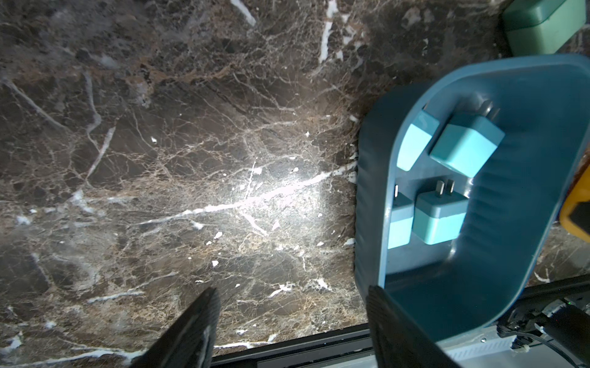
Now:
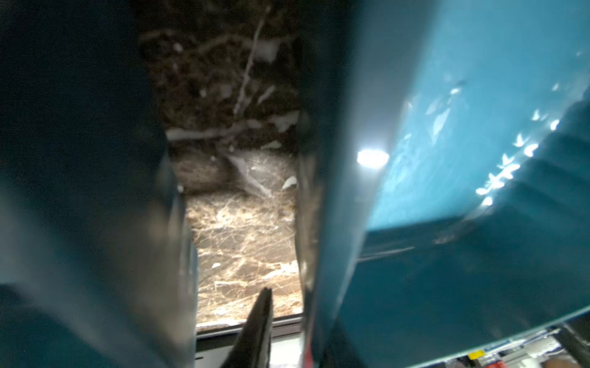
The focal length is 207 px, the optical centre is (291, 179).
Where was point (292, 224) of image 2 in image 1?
[281, 251]
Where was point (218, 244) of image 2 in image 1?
[239, 268]
